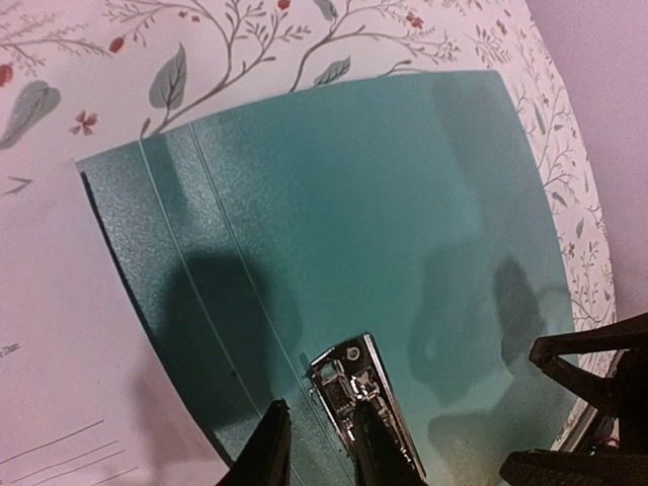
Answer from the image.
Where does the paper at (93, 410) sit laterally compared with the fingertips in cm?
8 left
